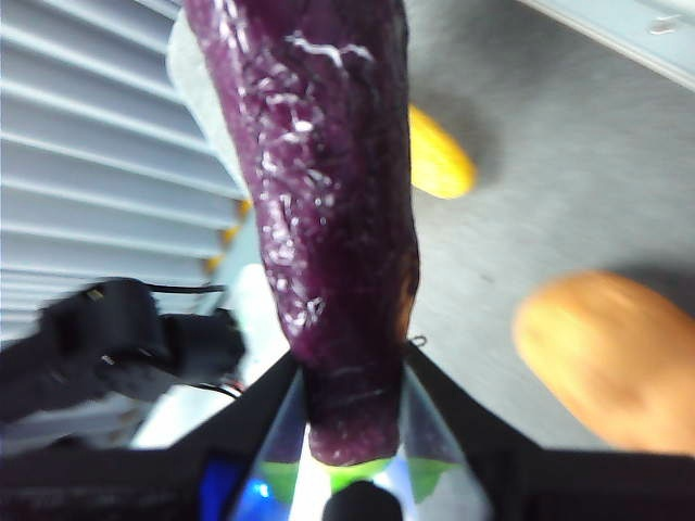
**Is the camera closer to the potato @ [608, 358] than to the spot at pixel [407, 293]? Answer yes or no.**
no

